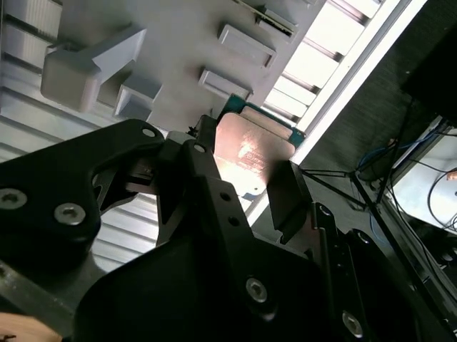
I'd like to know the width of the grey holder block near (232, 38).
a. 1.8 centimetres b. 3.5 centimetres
a
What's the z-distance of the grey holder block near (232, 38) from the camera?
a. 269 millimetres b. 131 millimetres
a
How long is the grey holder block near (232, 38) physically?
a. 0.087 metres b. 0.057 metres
b
